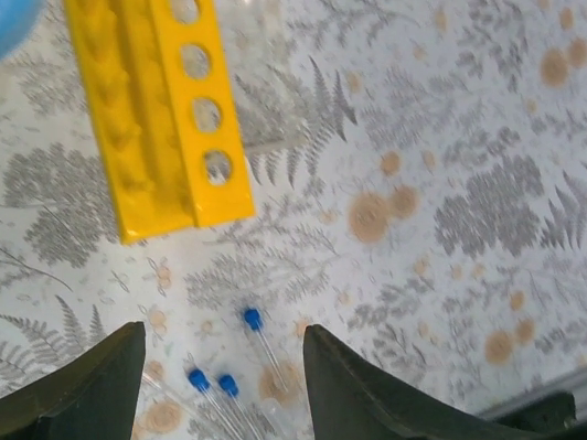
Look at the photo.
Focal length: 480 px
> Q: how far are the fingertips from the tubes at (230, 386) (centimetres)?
26.0 centimetres
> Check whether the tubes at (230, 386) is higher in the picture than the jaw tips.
no
